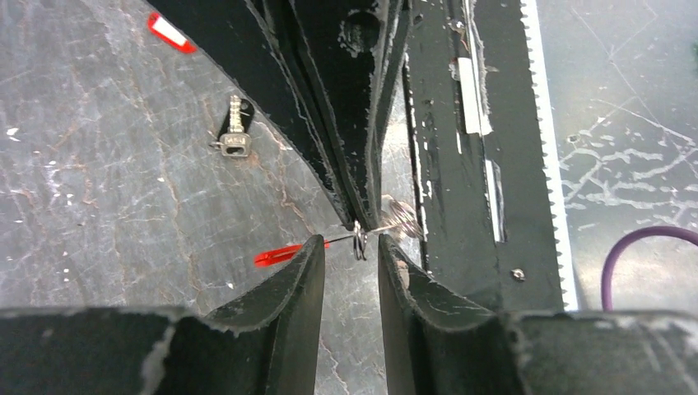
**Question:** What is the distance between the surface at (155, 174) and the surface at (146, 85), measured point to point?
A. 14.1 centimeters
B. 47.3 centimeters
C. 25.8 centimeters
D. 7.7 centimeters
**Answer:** D

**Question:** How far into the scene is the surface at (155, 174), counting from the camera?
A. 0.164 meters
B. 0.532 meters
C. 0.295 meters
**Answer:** C

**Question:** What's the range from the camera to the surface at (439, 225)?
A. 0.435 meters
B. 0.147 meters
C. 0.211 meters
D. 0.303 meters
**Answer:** D

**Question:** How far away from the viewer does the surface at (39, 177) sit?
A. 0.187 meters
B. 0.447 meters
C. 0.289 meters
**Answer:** C

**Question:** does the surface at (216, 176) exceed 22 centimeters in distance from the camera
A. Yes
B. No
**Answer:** A

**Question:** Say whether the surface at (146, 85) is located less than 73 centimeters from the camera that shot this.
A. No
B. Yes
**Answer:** B

